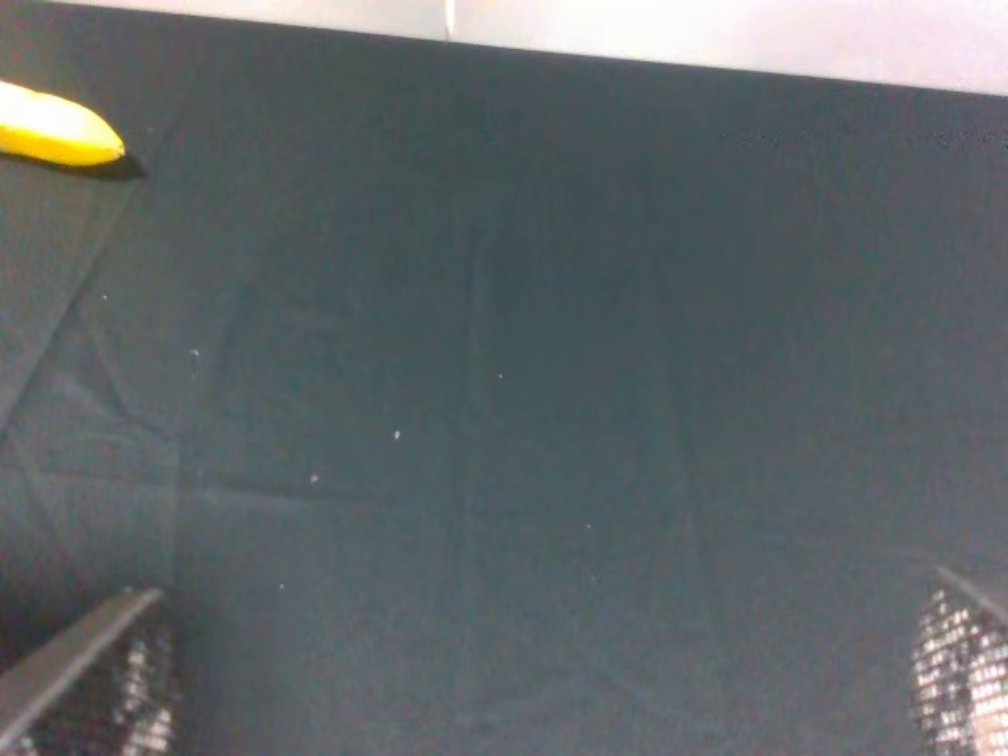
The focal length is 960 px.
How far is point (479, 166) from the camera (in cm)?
57.3
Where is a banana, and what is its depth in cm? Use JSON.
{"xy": [55, 131], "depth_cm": 52.9}
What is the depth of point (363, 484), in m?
0.426
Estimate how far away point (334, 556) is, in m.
0.402
